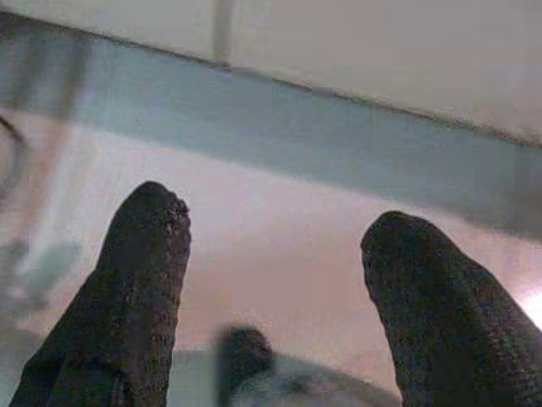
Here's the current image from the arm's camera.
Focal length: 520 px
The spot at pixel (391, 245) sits 0.10 m from the camera.
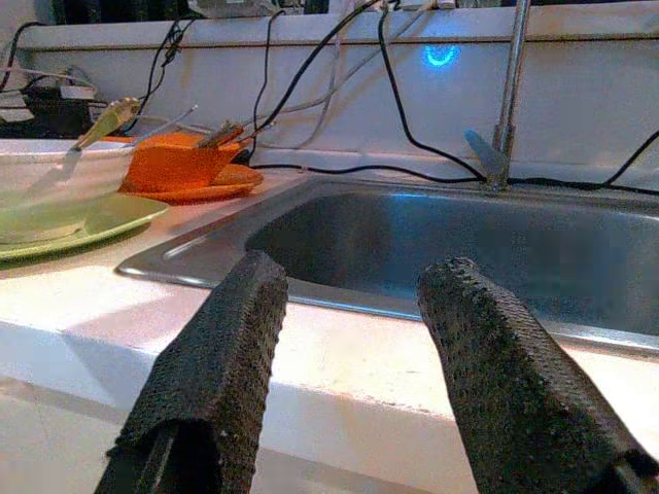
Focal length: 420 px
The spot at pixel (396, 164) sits 0.65 m from the camera.
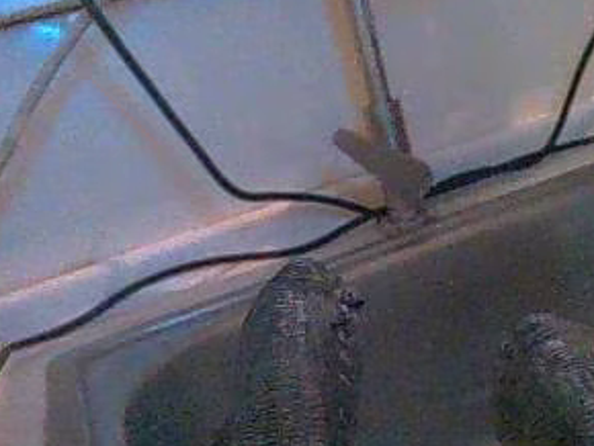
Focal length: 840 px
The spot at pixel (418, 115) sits 0.64 m from the camera.
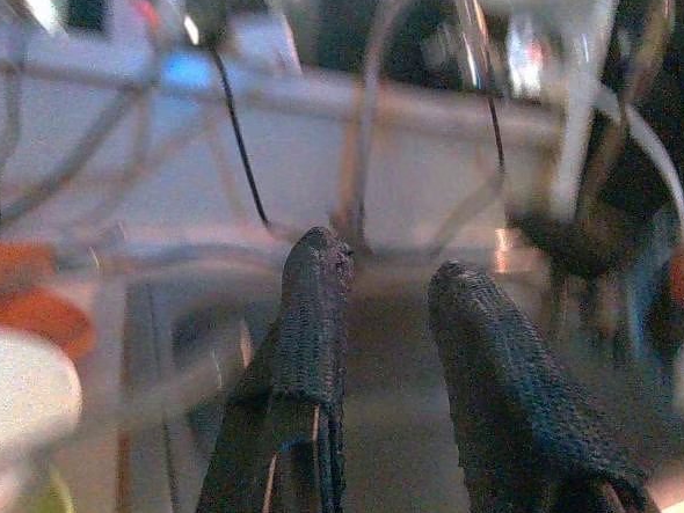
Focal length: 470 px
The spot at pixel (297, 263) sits 0.09 m from the camera.
